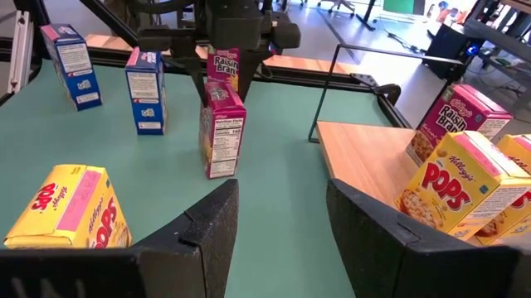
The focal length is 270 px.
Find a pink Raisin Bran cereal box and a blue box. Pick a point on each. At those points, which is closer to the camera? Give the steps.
Pink Raisin Bran cereal box: pixel (224, 115), depth ≈ 32.6 cm
Blue box: pixel (65, 42), depth ≈ 40.2 cm
Comparison: 32.6 < 40.2
Answer: pink Raisin Bran cereal box
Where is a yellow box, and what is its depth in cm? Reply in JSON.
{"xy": [467, 182], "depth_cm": 25.7}
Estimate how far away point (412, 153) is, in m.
0.44
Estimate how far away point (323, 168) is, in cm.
45.2
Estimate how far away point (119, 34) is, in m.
0.55
